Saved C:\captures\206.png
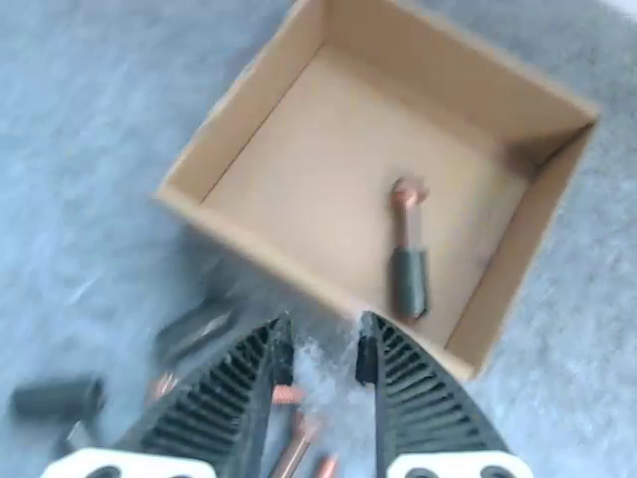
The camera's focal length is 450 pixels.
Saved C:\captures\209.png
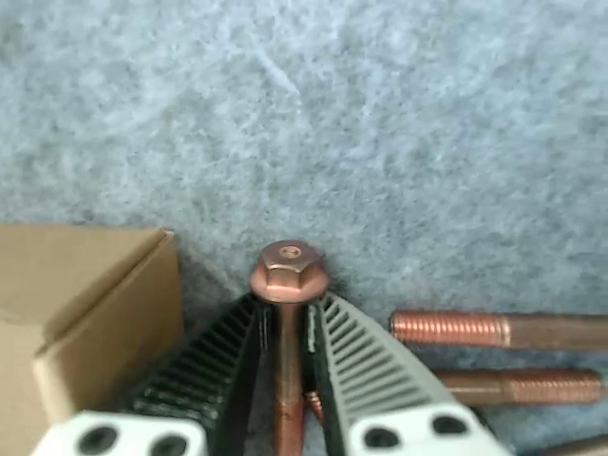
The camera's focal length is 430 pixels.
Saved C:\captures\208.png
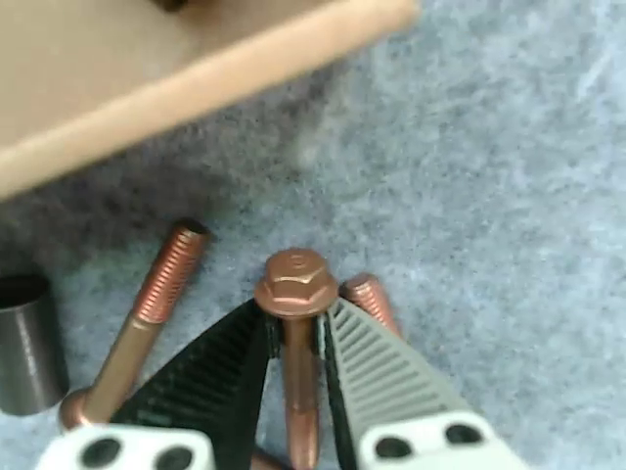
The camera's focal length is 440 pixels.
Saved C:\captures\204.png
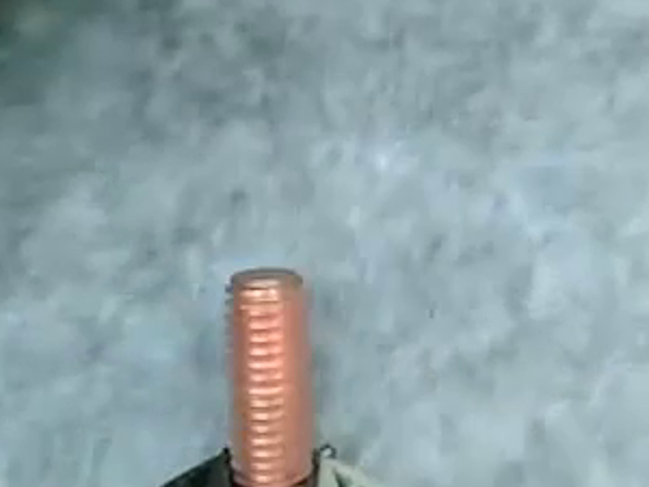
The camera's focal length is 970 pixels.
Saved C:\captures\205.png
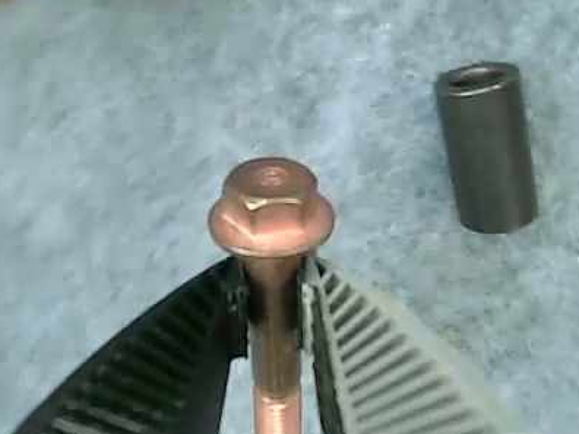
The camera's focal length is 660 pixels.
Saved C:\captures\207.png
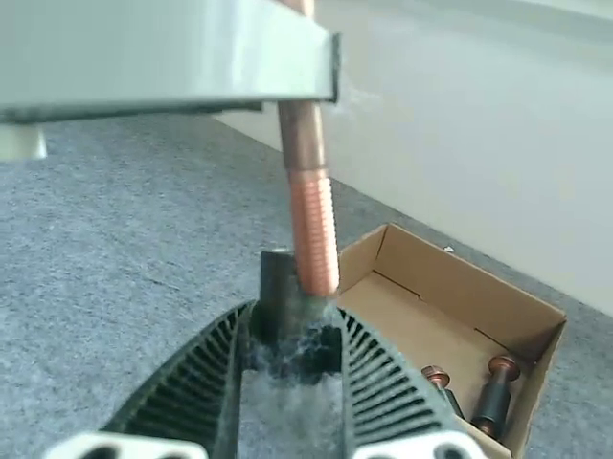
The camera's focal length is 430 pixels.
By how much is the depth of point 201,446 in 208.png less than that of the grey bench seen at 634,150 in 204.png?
0.045 m
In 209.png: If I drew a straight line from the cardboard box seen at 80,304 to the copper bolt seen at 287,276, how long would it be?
approx. 0.045 m
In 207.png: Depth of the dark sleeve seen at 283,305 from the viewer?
approx. 0.108 m
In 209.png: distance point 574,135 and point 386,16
approx. 0.051 m
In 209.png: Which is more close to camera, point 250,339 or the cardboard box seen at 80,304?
the cardboard box seen at 80,304
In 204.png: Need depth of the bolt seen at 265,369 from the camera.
approx. 0.110 m
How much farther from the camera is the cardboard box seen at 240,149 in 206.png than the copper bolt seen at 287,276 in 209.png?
0.141 m
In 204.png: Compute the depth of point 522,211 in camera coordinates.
approx. 0.119 m
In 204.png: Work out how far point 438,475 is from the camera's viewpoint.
approx. 0.130 m
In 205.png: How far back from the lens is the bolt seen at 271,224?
approx. 0.107 m
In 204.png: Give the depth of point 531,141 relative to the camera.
approx. 0.117 m
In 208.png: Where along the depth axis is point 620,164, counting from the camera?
approx. 0.106 m
